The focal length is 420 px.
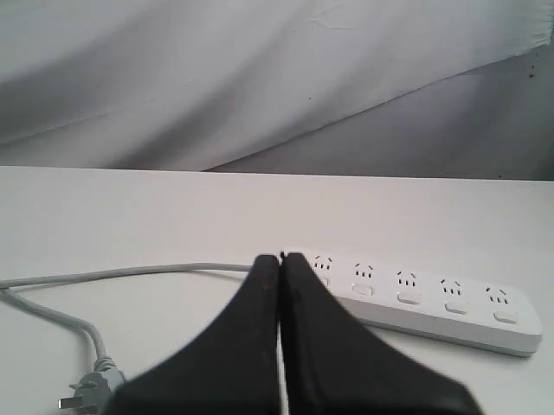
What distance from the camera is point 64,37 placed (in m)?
0.660

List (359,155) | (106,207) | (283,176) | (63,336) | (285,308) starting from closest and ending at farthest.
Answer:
(285,308) → (63,336) → (106,207) → (283,176) → (359,155)

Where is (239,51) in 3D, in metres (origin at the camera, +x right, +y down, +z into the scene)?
(-0.059, -0.223, 0.696)

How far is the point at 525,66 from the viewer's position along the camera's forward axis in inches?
28.91

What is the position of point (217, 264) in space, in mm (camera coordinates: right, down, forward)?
(-61, 81, 451)

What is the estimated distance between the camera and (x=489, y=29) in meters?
0.699

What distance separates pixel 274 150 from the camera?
0.800 meters

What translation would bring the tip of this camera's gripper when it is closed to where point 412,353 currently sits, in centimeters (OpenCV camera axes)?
(11.7, 11.1, 25.3)

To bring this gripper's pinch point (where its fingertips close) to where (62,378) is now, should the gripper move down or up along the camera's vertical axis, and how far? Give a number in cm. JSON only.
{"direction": "down", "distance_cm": 11.0}

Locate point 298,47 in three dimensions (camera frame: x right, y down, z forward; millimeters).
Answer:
(37, -230, 701)

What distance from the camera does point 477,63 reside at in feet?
2.390

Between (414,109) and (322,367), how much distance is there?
30.09 inches

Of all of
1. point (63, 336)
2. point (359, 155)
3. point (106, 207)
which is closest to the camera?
point (63, 336)

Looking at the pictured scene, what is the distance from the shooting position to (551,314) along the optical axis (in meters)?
0.430

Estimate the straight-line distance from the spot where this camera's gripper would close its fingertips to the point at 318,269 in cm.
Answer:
30.9

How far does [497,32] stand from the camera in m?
0.702

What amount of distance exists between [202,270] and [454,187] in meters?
0.453

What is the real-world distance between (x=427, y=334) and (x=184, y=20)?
555mm

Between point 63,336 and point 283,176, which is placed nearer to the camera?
point 63,336

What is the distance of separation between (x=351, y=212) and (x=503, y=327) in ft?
0.846

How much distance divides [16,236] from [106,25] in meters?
0.352

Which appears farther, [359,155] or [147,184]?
[359,155]

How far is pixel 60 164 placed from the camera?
2.513 ft

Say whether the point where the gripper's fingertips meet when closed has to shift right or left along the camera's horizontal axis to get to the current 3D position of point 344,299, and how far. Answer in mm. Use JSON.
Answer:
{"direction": "right", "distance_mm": 61}

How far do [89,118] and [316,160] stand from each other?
0.409m

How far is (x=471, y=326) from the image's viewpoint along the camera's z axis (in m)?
0.371

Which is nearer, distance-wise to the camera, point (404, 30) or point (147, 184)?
point (147, 184)
